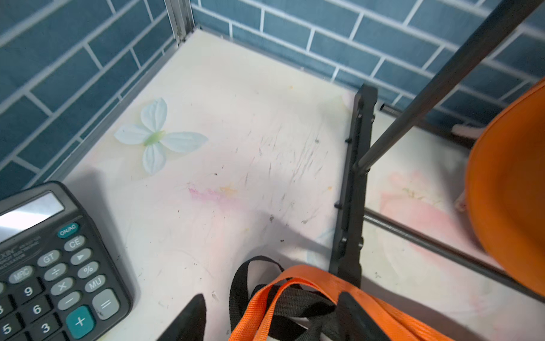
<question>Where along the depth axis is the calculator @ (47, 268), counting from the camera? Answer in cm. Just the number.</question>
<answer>17.6</answer>
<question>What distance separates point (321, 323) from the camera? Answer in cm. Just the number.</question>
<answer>18.3</answer>
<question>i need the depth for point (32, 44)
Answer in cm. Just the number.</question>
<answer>22.8</answer>
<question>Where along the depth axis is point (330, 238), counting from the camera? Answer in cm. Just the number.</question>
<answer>24.4</answer>
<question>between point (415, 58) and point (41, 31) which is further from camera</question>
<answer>point (415, 58)</answer>
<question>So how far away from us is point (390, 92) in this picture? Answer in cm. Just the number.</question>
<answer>38.0</answer>
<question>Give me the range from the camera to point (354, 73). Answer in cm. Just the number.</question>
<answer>37.0</answer>
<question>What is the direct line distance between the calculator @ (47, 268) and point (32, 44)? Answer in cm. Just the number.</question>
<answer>22.7</answer>
